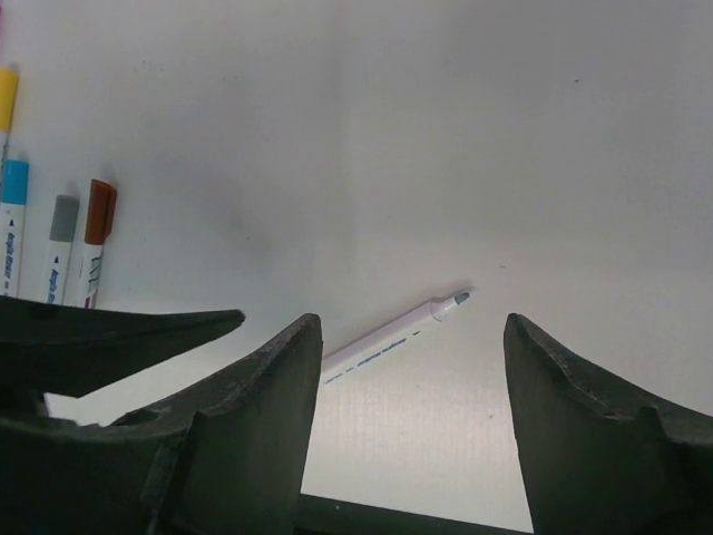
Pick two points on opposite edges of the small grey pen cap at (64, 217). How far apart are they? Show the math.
Physical size ≈ 3.2 cm
Edge pixels: (60, 241), (69, 195)
Size in the image = √((69 − 60)² + (241 − 195)²) = 47 px
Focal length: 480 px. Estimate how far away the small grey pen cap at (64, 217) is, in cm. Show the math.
Depth = focal length × physical size / size in the image = 480 × 3.2 / 47 = 32.7 cm
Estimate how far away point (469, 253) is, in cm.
24.7
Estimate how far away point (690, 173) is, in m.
0.21
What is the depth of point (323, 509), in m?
0.28
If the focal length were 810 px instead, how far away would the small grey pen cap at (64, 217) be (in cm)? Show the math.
Depth = focal length × physical size / size in the image = 810 × 3.2 / 47 = 55.1 cm
